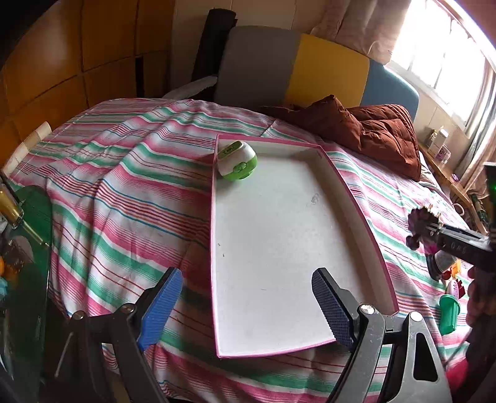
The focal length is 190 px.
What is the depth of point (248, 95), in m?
0.838
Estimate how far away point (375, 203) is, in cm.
29.1
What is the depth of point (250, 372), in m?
0.121
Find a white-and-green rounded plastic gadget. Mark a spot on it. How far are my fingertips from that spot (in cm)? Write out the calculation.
Where the fingertips would meet: pixel (246, 266), depth ≈ 13.1 cm
White-and-green rounded plastic gadget: pixel (237, 159), depth ≈ 21.9 cm
Forward = object depth - fingertip depth = 21.9 - 13.1 = 8.8 cm
Right of the fingertips ≈ -1.1 cm
Down from the fingertips ≈ -10.2 cm
Total distance = sqrt(forward^2 + right^2 + down^2) = sqrt(8.8^2 + (-1.1)^2 + (-10.2)^2) = 13.5 cm
